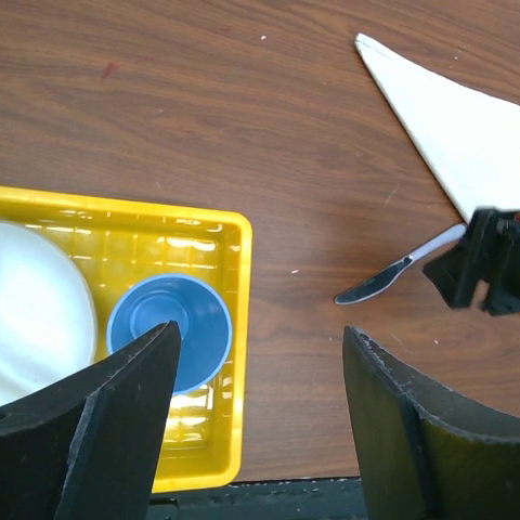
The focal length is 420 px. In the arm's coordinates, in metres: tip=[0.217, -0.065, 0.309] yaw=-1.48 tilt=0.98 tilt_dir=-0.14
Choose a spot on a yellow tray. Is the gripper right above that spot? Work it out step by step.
Yellow tray: at (120, 243)
Spot straight below the gripper: (174, 315)
Offset right in the picture ≈ -0.055 m
Offset up in the picture ≈ 0.069 m
Picture right, in the arm's axes = (cos(yaw), sin(yaw)) = (cos(-1.48), sin(-1.48)) = (0.091, -0.996)
Picture up, in the arm's axes = (-sin(yaw), cos(yaw)) = (0.996, 0.091)
Move = offset right × picture right + offset up × picture up = -0.055 × (0.091, -0.996) + 0.069 × (0.996, 0.091) = (0.064, 0.061) m
Goal = tip + move = (0.217, -0.065) + (0.064, 0.061) = (0.281, -0.004) m
Length of the move = √(0.064² + 0.061²) = 0.088 m
Lined up (within 0.02 m)? 0.088 ≥ 0.02, so no
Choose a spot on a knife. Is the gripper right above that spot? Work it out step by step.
Knife: at (376, 284)
Spot straight below the gripper: (174, 315)
Offset right in the picture ≈ 0.236 m
Offset up in the picture ≈ 0.037 m
Picture right, in the arm's axes = (cos(yaw), sin(yaw)) = (cos(-1.48), sin(-1.48)) = (0.091, -0.996)
Picture up, in the arm's axes = (-sin(yaw), cos(yaw)) = (0.996, 0.091)
Move = offset right × picture right + offset up × picture up = 0.236 × (0.091, -0.996) + 0.037 × (0.996, 0.091) = (0.058, -0.232) m
Goal = tip + move = (0.217, -0.065) + (0.058, -0.232) = (0.275, -0.297) m
Length of the move = √(0.058² + (-0.232)²) = 0.239 m
Lined up (within 0.02 m)? 0.239 ≥ 0.02, so no
